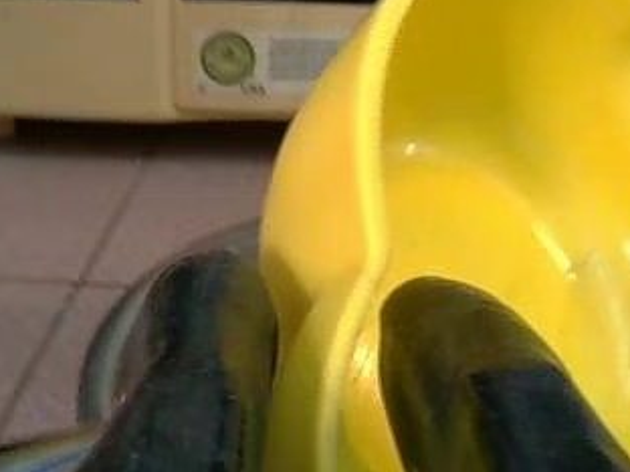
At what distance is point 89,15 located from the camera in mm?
285

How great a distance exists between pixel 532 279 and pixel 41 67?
0.198 m

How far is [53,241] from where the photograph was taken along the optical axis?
251 mm

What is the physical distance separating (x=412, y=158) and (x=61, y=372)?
0.096 meters

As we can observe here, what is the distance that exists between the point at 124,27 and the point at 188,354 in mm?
229

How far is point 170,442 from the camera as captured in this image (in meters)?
0.066

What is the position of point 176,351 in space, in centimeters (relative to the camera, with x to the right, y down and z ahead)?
(-1.4, 1.2, 8.3)

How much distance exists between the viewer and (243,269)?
0.104 metres

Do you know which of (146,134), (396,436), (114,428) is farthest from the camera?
(146,134)

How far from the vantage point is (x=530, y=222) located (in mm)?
182

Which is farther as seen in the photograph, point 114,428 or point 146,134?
point 146,134

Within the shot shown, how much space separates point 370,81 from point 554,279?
3.64 inches

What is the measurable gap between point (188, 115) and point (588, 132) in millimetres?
166

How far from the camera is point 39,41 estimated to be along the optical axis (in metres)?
0.288

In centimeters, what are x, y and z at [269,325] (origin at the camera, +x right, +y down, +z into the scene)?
(-0.6, 1.1, 9.7)

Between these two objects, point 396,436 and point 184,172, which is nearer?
point 396,436

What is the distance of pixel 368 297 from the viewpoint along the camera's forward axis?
9.0 centimetres

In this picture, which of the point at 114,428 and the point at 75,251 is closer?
the point at 114,428

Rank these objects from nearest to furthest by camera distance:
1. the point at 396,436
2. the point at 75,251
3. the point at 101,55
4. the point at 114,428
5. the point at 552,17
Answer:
the point at 114,428 < the point at 396,436 < the point at 552,17 < the point at 75,251 < the point at 101,55

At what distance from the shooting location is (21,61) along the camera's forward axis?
291 millimetres

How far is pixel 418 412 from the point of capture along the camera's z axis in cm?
8.7

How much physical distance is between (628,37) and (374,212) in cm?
10.0

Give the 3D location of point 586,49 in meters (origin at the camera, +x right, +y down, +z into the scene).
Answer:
(0.055, -0.038, 0.169)
